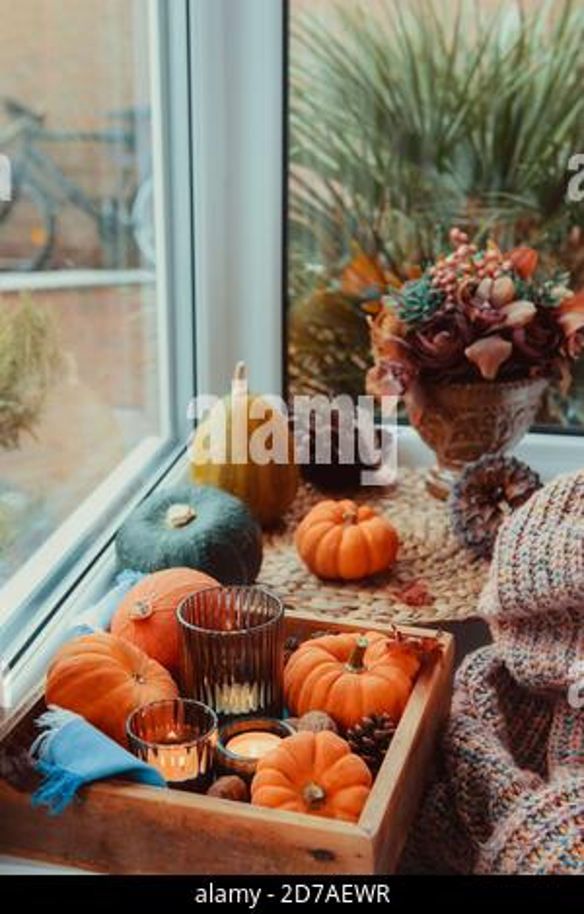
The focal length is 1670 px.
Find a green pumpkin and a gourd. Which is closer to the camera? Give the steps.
Green pumpkin: pixel (193, 534), depth: about 191.0 cm
Gourd: pixel (240, 455), depth: about 210.6 cm
Compare the depths: 191.0 < 210.6
Closer to the camera: green pumpkin
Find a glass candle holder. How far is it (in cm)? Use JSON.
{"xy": [232, 649], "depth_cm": 165.6}
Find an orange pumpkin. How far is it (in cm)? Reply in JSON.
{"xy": [355, 675], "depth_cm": 166.8}
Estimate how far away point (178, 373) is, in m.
2.333
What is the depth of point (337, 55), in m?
2.277
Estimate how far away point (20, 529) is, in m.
1.860
